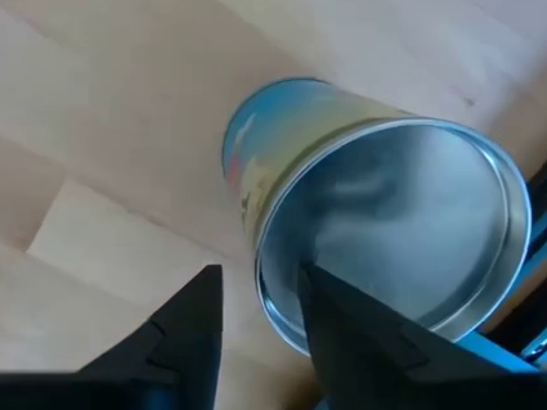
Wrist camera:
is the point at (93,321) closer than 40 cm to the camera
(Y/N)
Y.
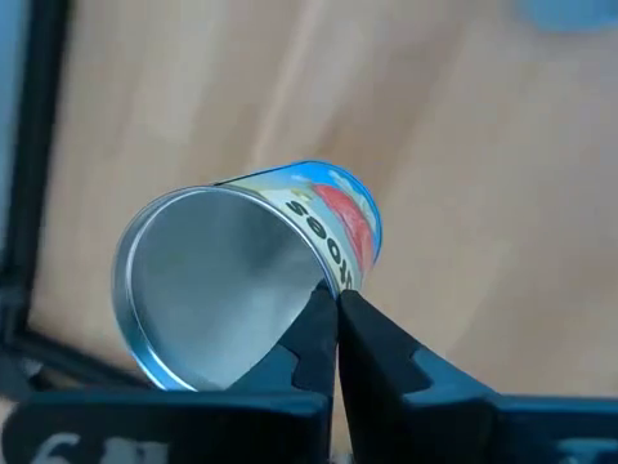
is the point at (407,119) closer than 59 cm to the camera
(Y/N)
Y.
